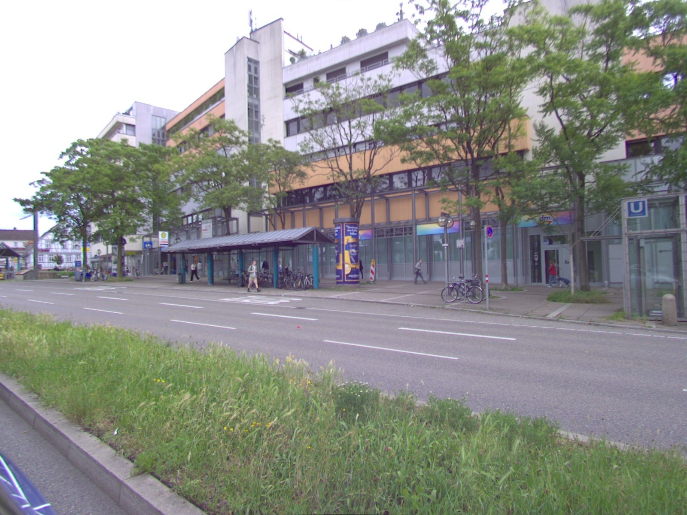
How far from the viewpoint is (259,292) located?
2589 centimetres

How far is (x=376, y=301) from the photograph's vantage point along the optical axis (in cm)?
1914

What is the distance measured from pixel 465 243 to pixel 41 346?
80.8 ft

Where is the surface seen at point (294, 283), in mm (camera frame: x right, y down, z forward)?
(-2906, 1534, 25720)

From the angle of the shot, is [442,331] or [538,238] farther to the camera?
[538,238]

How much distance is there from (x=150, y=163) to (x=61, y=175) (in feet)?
33.6

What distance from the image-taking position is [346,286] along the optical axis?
25.0 meters

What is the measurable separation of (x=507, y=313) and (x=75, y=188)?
38.9 metres

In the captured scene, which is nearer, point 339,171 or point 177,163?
point 339,171

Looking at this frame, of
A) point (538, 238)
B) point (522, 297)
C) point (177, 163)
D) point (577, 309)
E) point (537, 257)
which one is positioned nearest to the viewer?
point (577, 309)

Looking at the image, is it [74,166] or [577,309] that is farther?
[74,166]

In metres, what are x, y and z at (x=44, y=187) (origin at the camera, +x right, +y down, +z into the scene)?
(-27.71, -6.31, 39.99)

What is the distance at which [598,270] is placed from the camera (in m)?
27.5

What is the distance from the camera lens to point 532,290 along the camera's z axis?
2349 cm

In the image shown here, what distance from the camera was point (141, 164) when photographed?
3834cm

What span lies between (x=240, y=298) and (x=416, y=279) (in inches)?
461

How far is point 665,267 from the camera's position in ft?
76.6

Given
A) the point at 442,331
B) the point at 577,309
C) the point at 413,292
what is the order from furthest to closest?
the point at 413,292 → the point at 577,309 → the point at 442,331

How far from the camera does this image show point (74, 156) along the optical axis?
38.7 meters

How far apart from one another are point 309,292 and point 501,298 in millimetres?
10453

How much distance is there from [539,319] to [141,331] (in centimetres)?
1133

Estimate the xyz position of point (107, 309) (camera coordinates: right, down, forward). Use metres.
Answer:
(-9.05, 1.93, 16.50)

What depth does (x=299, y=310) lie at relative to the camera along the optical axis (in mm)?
17074
